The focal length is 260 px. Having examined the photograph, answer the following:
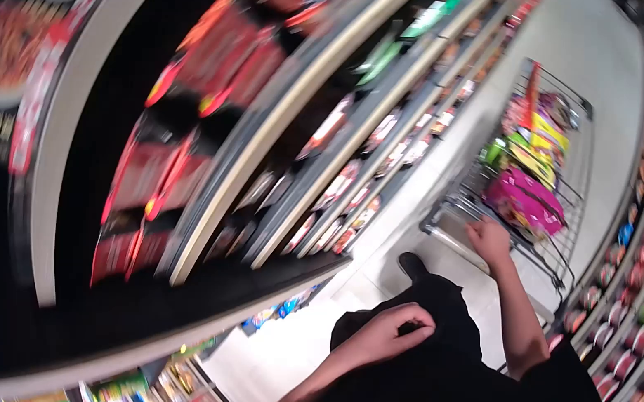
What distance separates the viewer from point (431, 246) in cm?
139.5

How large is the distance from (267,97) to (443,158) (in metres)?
1.255

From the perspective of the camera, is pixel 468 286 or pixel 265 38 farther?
pixel 468 286

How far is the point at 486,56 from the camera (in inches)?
38.20

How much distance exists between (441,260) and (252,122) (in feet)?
4.588

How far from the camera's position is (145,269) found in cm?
38.4

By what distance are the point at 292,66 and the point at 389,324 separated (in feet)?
1.414

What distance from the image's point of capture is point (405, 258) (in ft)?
4.369

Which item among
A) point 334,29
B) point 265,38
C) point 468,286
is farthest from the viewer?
point 468,286

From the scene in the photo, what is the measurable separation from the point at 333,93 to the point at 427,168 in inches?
38.67

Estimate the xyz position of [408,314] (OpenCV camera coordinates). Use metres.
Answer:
(0.141, 0.183, 0.366)

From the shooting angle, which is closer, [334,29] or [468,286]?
[334,29]

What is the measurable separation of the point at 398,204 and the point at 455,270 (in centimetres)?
58.0

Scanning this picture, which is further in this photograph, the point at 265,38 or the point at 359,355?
the point at 359,355

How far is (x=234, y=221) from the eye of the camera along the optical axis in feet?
1.864

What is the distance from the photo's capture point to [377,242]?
1.477 m

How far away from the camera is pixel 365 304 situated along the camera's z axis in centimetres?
152.0

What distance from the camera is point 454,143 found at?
1.304 metres

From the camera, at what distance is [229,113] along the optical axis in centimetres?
33.4

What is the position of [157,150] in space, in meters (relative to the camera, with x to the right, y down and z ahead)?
(-0.215, -0.069, 0.278)

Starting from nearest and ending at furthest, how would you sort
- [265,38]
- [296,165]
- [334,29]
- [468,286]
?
[265,38] → [334,29] → [296,165] → [468,286]

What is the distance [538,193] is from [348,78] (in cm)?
60.4

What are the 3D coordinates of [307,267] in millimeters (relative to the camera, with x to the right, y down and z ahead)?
(-64, 284, 1056)
